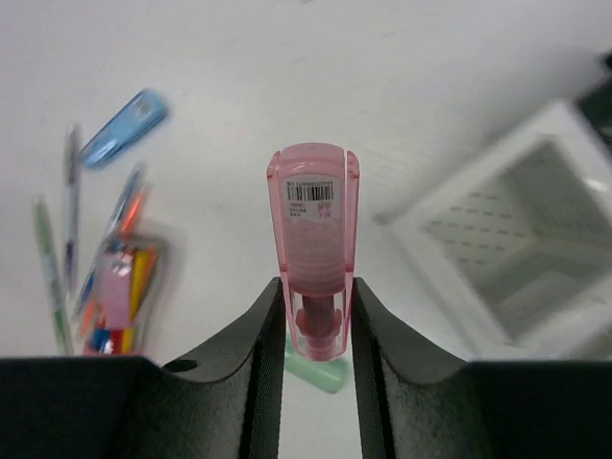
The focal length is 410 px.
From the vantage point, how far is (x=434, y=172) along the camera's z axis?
324 mm

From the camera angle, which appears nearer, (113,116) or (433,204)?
(433,204)

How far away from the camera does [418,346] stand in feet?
0.27

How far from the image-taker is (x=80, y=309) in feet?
1.21

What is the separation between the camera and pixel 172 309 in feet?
1.18

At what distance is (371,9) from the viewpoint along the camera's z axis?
32.0 centimetres

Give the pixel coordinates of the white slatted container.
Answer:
(471, 195)

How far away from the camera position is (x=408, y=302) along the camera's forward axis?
0.33 metres

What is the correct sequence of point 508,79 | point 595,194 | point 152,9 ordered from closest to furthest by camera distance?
point 595,194, point 508,79, point 152,9

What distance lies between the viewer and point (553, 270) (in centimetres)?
23.8

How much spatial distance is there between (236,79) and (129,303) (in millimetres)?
198

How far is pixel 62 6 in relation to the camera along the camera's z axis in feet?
1.16

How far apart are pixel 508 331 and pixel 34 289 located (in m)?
0.39

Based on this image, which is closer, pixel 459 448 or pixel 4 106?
pixel 459 448

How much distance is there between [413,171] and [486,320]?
0.15 meters

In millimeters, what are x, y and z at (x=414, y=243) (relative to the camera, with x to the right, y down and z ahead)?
(54, 7, 203)

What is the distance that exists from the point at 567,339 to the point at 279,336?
0.17 metres

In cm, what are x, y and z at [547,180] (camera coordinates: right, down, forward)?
(13.4, -2.7, 22.0)

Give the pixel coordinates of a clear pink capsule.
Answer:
(313, 221)
